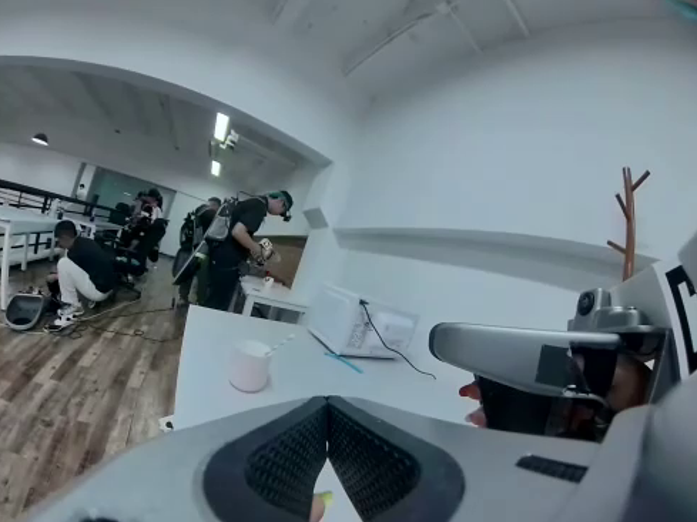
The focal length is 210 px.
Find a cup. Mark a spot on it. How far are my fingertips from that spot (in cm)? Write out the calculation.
Where the fingertips would meet: at (338, 392), depth ≈ 11.0 cm
Cup: at (248, 365), depth ≈ 41.5 cm
Forward = object depth - fingertip depth = 41.5 - 11.0 = 30.5 cm
Right of the fingertips ≈ -16.0 cm
Down from the fingertips ≈ 9.4 cm
Distance = sqrt(forward^2 + right^2 + down^2) = sqrt(30.5^2 + (-16.0)^2 + 9.4^2) = 35.7 cm
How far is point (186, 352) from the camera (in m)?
0.467
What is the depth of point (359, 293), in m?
1.674
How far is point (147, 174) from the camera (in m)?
4.185
